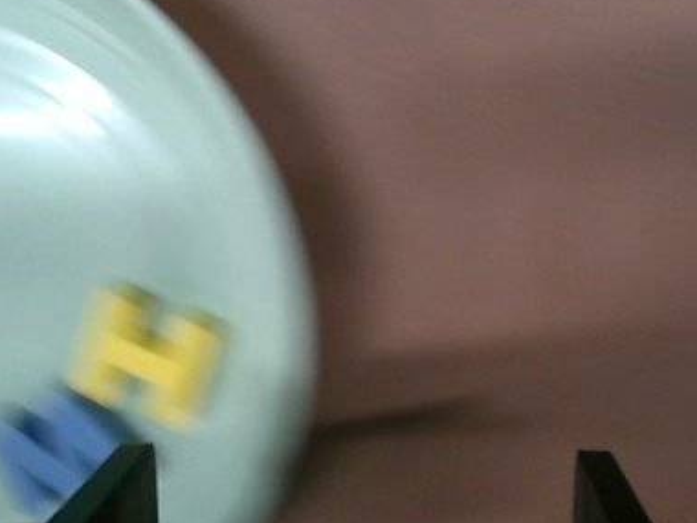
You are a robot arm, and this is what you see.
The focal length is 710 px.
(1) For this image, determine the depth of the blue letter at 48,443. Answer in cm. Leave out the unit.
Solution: 20.9
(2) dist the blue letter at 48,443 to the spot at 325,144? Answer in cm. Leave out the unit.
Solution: 11.5
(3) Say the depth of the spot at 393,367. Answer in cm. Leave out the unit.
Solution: 19.7
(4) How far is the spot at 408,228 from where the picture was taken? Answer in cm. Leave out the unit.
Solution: 18.6
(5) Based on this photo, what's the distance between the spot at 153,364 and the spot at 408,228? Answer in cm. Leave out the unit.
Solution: 7.6
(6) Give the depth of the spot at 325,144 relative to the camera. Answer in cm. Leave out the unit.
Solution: 18.3
